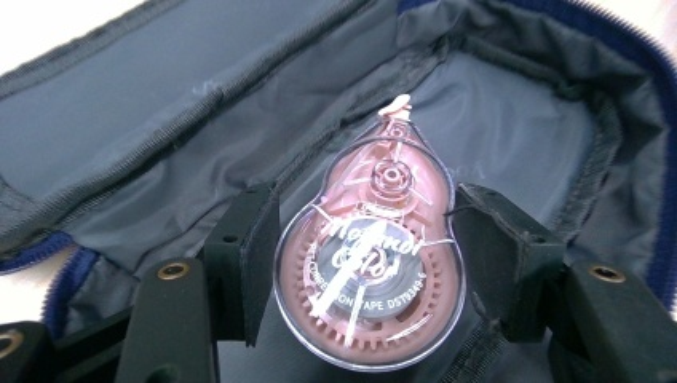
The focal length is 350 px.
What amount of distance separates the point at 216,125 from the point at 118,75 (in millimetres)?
52

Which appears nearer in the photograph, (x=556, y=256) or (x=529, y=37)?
(x=556, y=256)

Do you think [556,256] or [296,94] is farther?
[296,94]

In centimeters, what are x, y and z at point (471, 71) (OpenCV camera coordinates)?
(6.7, -6.1, 17.3)

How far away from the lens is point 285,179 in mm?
144

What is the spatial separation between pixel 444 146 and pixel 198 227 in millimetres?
109

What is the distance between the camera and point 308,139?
0.494 feet

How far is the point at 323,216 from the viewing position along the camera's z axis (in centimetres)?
9.4

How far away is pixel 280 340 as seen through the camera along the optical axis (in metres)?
0.122

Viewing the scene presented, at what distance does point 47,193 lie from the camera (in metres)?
0.103

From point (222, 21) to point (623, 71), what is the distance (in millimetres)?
166

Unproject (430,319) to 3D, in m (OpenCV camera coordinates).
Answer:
(0.022, 0.031, 0.084)

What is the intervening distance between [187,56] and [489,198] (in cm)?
12.7

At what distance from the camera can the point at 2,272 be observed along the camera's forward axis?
0.106 m

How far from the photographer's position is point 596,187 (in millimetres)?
135

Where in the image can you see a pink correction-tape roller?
(371, 270)

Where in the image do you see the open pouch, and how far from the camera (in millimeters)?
(160,120), 115 millimeters

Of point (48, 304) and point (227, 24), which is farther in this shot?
point (227, 24)

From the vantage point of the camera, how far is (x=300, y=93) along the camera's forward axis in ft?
0.468
